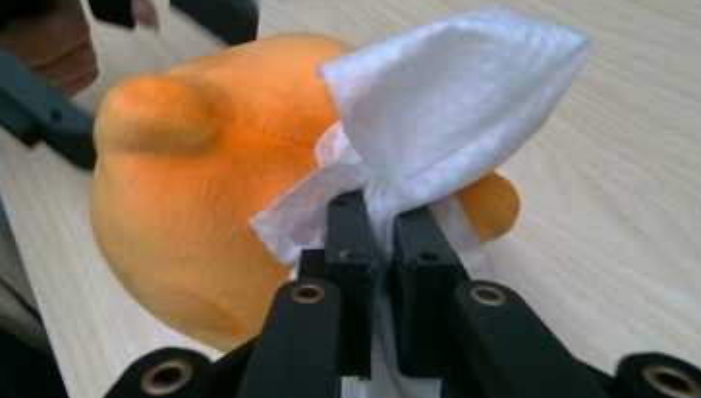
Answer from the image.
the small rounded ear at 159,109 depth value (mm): 111
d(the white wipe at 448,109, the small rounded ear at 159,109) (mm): 76
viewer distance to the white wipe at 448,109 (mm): 92
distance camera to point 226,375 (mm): 60
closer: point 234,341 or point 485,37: point 485,37
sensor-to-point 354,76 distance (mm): 90
